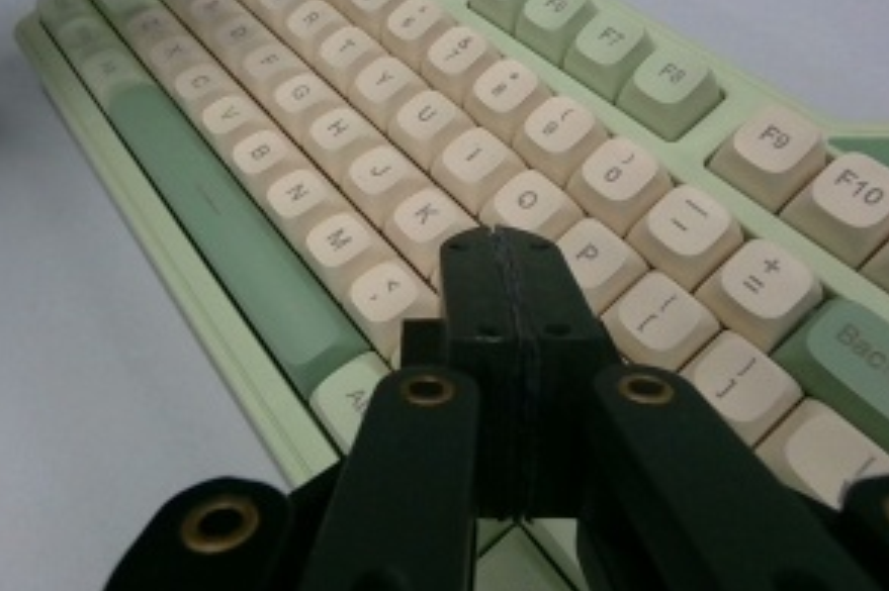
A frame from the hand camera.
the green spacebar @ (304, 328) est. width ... 18mm
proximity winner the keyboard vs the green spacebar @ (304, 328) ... the green spacebar
